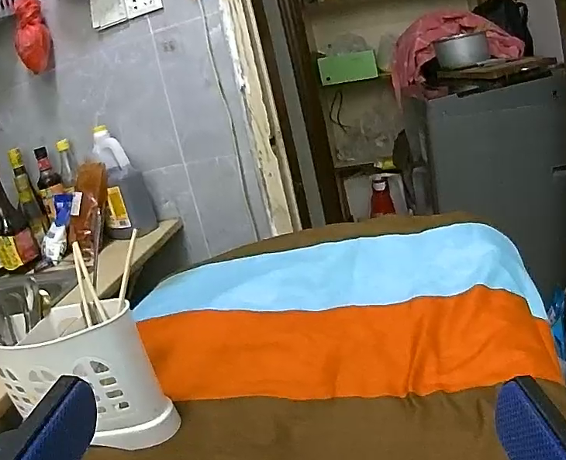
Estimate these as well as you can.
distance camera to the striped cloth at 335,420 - 381 mm
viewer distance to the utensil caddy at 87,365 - 368 mm
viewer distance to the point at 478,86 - 1219 mm
